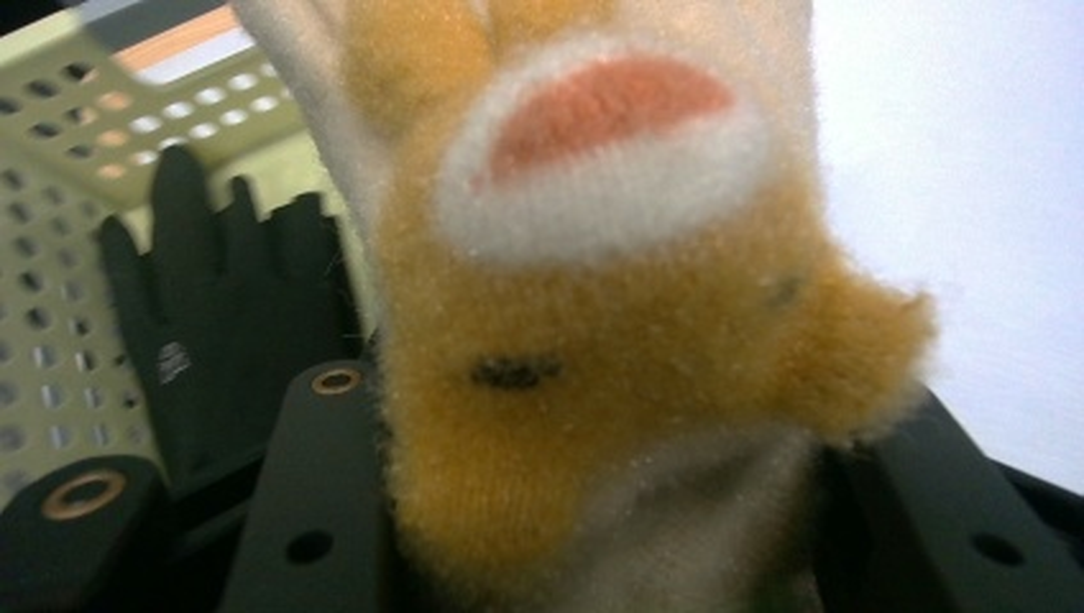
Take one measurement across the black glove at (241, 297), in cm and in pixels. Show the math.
Actual span ≈ 9.2 cm
Edges: (123, 336), (342, 265)
Apparent span = √((342 − 123)² + (336 − 265)²) = 230 px
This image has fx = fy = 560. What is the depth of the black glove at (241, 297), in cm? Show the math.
Distance = focal length × actual span ÷ apparent span = 560 × 9.2 ÷ 230 = 22.4 cm
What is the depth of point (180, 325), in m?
0.213
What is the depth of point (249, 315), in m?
0.211
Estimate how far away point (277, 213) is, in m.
0.225
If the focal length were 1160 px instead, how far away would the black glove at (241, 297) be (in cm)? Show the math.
Distance = focal length × actual span ÷ apparent span = 1160 × 9.2 ÷ 230 = 46.4 cm
